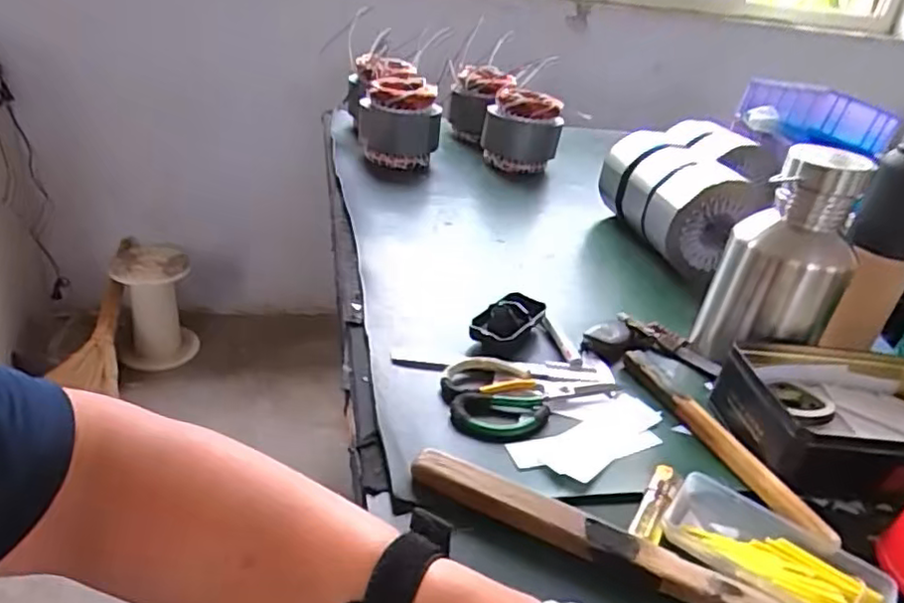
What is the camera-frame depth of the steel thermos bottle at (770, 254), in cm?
69.2
